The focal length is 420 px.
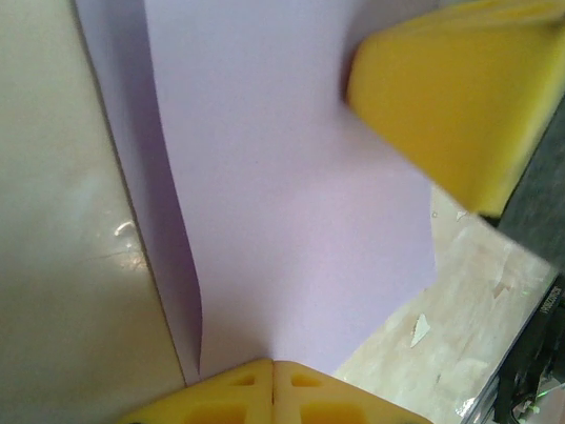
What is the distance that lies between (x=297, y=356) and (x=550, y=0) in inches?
3.52

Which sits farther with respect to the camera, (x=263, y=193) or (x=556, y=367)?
(x=556, y=367)

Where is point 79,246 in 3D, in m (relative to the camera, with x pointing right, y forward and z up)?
(-0.029, 0.057, -0.005)

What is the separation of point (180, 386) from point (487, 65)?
3.02 inches

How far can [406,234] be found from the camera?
5.15 inches

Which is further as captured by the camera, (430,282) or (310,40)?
(430,282)

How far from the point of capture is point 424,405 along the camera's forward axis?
0.179m

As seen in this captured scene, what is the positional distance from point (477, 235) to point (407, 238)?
0.220 ft

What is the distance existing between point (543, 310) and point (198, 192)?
35.2 cm

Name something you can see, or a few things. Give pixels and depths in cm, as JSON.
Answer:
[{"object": "paper", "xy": [286, 185], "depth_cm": 8.6}]

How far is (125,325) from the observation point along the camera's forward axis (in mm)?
65

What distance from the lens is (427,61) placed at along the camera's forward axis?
75 millimetres

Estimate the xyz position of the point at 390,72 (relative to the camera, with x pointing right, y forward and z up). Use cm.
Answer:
(2.1, 8.2, 2.7)

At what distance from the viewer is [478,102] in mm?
70

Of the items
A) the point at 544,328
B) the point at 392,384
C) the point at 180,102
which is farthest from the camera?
the point at 544,328

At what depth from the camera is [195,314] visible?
0.075 metres

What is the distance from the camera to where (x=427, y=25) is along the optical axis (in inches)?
3.17

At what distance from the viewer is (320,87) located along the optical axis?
0.087 meters
